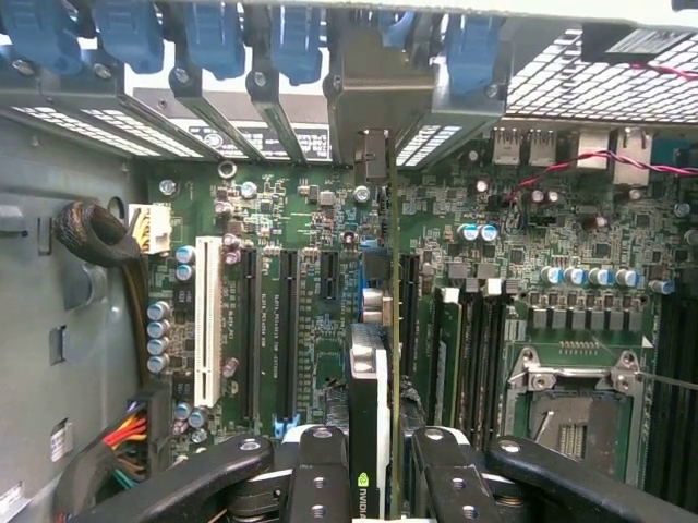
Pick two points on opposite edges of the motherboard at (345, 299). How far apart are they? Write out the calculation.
Real size ≈ 27.2 cm
Edges: (150, 288), (656, 317)
Size in pixels = √((656 − 150)² + (317 − 288)²) = 507 px
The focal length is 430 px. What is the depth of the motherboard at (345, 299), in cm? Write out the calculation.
Distance from the camera = focal length × real size / size in pixels = 430 × 27.2 / 507 = 23.1 cm
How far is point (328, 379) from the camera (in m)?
0.230
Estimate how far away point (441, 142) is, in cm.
15.3
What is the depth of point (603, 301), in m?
0.229
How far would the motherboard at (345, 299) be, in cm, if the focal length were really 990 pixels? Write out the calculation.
Distance from the camera = focal length × real size / size in pixels = 990 × 27.2 / 507 = 53.1 cm
